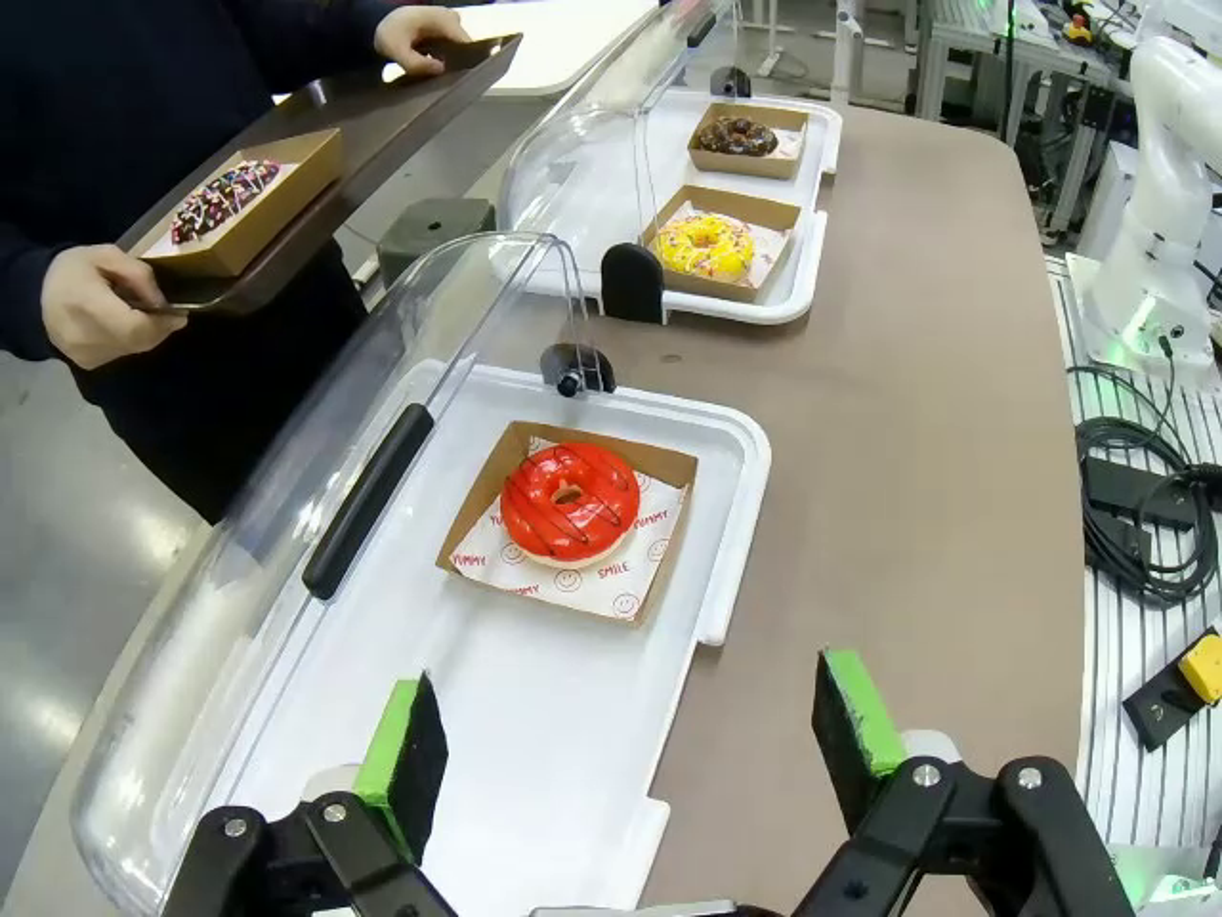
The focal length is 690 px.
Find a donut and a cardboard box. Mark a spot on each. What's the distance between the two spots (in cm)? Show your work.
Donut: at (569, 501), depth ≈ 47.0 cm
Cardboard box: at (291, 199), depth ≈ 38.3 cm
Gap across the image ≈ 26.0 cm
Depth gap = 47.0 − 38.3 = 8.7 cm
Straight-line distance = √(gap across the image² + depth gap²) = √(26.0² + 8.7²) = 27.4 cm
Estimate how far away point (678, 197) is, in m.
0.677
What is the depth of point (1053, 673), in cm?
38.0
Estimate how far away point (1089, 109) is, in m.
1.555
